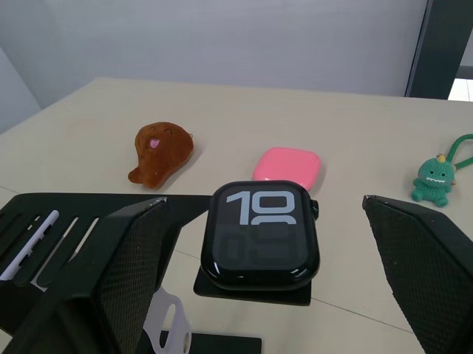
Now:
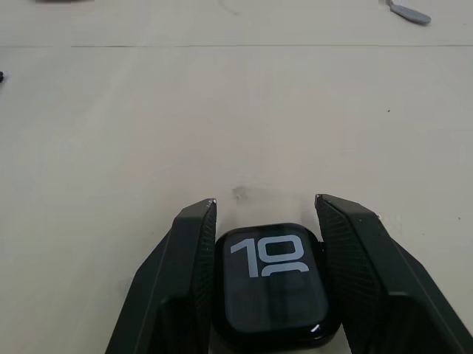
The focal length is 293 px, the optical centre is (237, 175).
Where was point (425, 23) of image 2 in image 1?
out of view
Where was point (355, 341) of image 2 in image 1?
on the gripper
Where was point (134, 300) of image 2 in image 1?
on the gripper
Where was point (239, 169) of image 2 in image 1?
out of view
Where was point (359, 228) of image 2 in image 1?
on the gripper
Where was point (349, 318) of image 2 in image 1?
on the gripper
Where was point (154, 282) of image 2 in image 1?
on the gripper
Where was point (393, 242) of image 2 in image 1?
on the gripper
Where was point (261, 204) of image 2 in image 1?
out of view
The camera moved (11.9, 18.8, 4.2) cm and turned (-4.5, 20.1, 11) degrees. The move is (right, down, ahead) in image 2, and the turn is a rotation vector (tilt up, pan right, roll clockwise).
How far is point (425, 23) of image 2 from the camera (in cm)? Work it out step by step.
Match in image 1: out of view, so can't triangulate
Depth ≈ 23.9 cm
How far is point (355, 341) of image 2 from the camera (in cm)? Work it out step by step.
Match in image 1: it moves with the camera, so can't triangulate
Depth ≈ 7.1 cm
